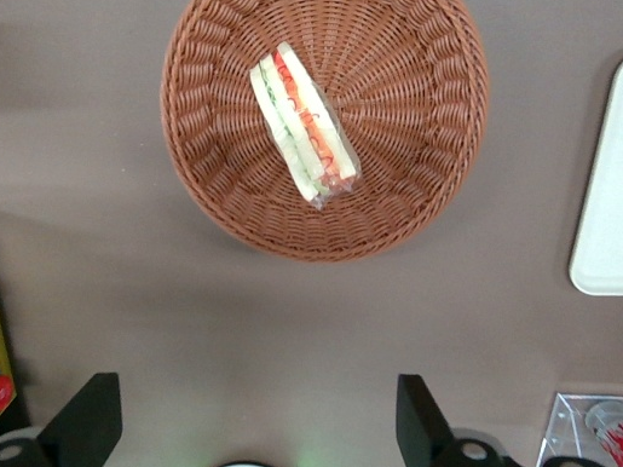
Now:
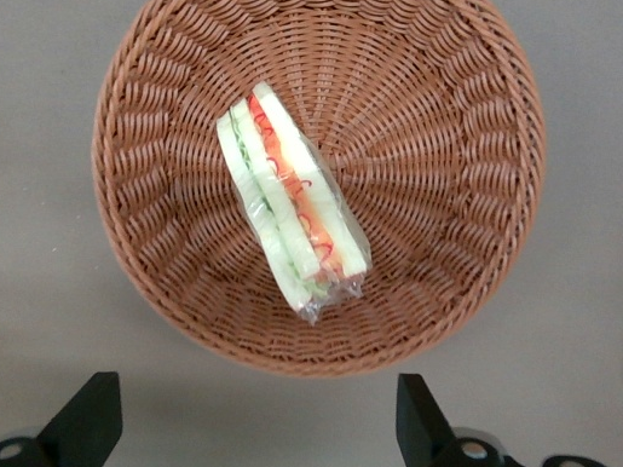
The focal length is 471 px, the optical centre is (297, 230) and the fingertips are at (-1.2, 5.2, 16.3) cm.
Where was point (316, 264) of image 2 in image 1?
[322, 170]
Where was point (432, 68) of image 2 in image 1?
[411, 31]
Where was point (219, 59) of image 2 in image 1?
[251, 23]
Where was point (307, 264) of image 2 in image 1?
[316, 169]
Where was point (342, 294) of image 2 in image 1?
[339, 189]
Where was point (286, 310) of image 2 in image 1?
[298, 216]
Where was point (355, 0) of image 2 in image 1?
out of view
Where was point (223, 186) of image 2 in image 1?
[253, 121]
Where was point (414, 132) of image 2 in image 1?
[396, 80]
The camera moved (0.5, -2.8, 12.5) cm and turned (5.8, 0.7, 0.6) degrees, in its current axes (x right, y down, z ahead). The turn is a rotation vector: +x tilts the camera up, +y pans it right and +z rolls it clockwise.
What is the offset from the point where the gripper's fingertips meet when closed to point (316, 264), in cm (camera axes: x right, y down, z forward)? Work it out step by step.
Match in image 1: (322, 170)
Lens distortion: small
Without the rotation = (322, 170) rotated by (-5.8, -0.7, -0.6) degrees = (316, 218)
Disparity in y = 218 - 264 = -46 px
Pixels from centre = 218 - 230 = -12 px
Depth = (focal length · move down - pixels from centre · move ahead) / disparity = (471 · (-2.8) - (-12) · 12.5) / (-46) = (-1318.8 - (-150)) / (-46) = -1168.8 / (-46) = 25.4 cm
Right of the camera = (x - centre x) · depth / focal length = (316 - 297) · 25.4 / 471 = 1.0 cm
Down from the camera = (y - centre y) · depth / focal length = (264 - 230) · 25.4 / 471 = 1.8 cm
Offset = (right, down, depth) - fingertips = (1.0, 1.8, 25.4) - (-1.2, 5.2, 16.3) = (2.2, -3.4, 9.1) cm
Is that point where the fingertips would close? no
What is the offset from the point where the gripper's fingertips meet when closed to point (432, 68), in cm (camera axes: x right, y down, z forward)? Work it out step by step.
Match in image 1: (411, 31)
Lens distortion: small
Without the rotation = (411, 31) rotated by (-5.8, -0.7, -0.6) degrees = (399, 84)
Disparity in x = 399 - 432 = -33 px
Pixels from centre = 399 - 297 = 102 px
Depth = (focal length · move right - pixels from centre · move ahead) / disparity = (471 · 0.5 - 102 · 12.5) / (-33) = (235.5 - 1275) / (-33) = -1039.5 / (-33) = 31.5 cm
Right of the camera = (x - centre x) · depth / focal length = (432 - 297) · 31.5 / 471 = 9.0 cm
Down from the camera = (y - centre y) · depth / focal length = (68 - 230) · 31.5 / 471 = -10.8 cm
Offset = (right, down, depth) - fingertips = (9.0, -10.8, 31.5) - (-1.2, 5.2, 16.3) = (10.2, -16.0, 15.2) cm
Is that point where the fingertips would close? no
